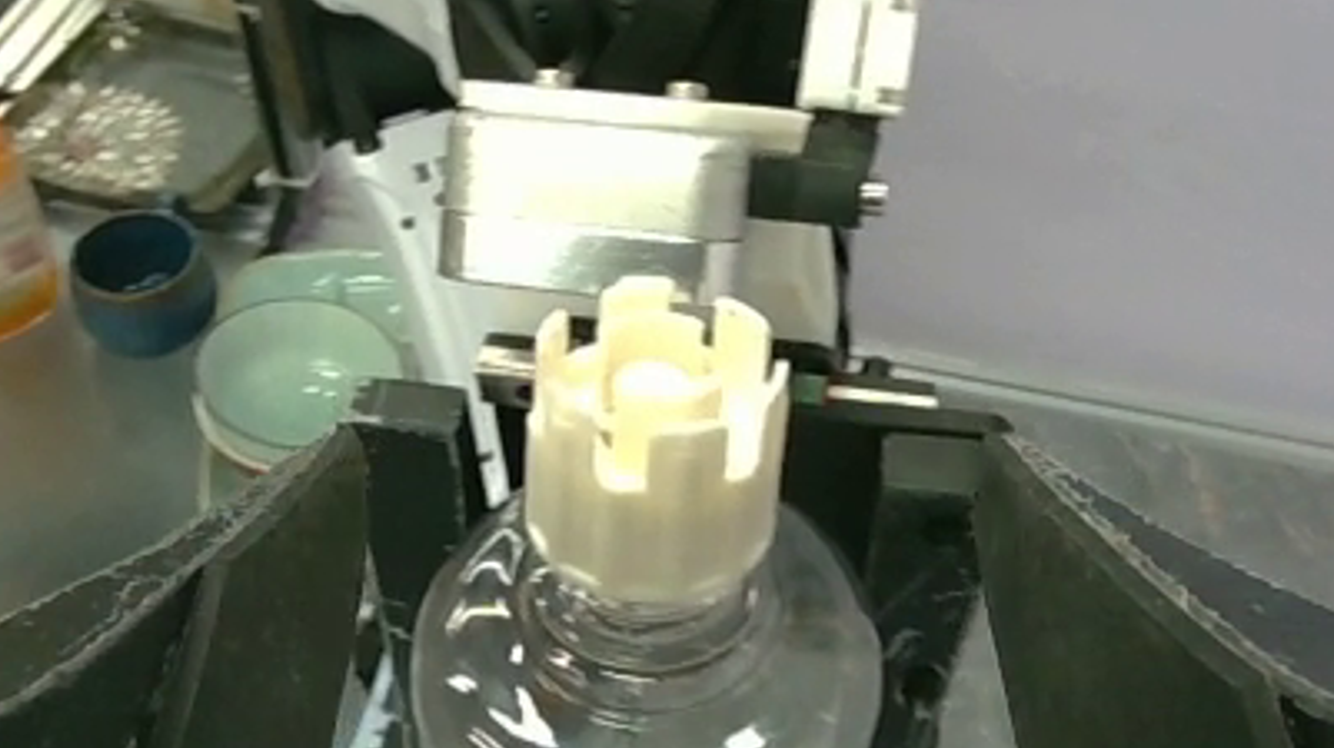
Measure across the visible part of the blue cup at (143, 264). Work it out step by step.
Real span ~ 9.1 cm
Opposite edges: (143, 214), (143, 357)
Span in pixels = 357 - 214 = 143 px
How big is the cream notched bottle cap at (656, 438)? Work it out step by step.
Real span ~ 4.2 cm
Opposite edges: (640, 605), (671, 283)
Span in pixels = sqrt((671 - 640)**2 + (605 - 283)**2) = 323 px
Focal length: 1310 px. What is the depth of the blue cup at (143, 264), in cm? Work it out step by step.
Distance from the camera = focal length * real span / span in pixels = 1310 * 9.1 / 143 = 83.4 cm
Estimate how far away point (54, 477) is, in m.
0.751
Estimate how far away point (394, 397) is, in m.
0.216
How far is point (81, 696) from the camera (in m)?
0.081
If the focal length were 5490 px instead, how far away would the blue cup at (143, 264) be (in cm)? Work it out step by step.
Distance from the camera = focal length * real span / span in pixels = 5490 * 9.1 / 143 = 349.4 cm
